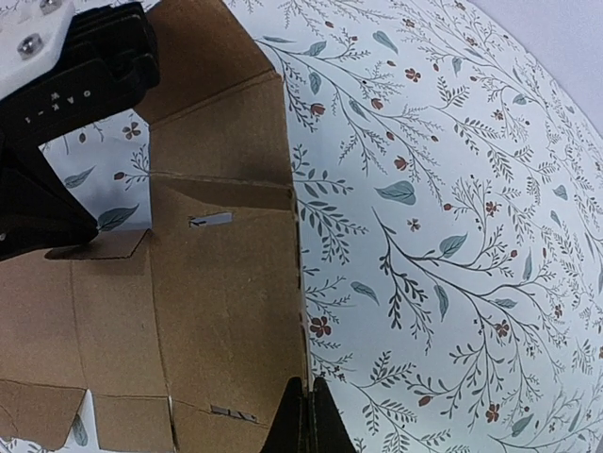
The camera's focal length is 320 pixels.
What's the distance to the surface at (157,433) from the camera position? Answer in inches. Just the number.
6.3
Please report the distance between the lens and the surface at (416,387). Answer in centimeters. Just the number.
20.5
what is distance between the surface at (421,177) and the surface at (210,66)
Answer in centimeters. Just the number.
17.9
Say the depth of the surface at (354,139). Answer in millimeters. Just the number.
239
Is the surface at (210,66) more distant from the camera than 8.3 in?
no
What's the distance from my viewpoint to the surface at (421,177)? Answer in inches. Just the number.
9.6
